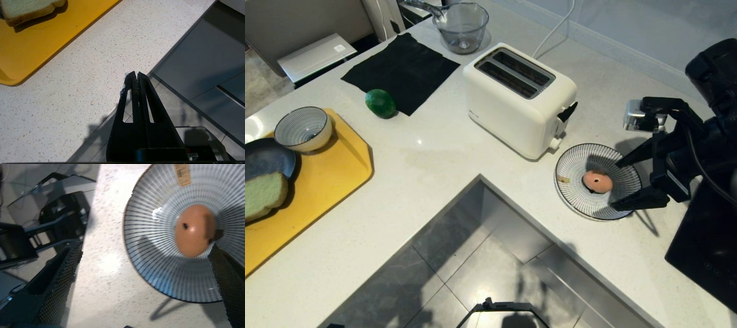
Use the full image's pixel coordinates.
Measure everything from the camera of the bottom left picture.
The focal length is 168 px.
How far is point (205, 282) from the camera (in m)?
0.212
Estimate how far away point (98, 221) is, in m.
0.246
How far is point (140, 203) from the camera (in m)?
0.206
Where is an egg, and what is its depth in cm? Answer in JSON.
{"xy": [194, 230], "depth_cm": 16.9}
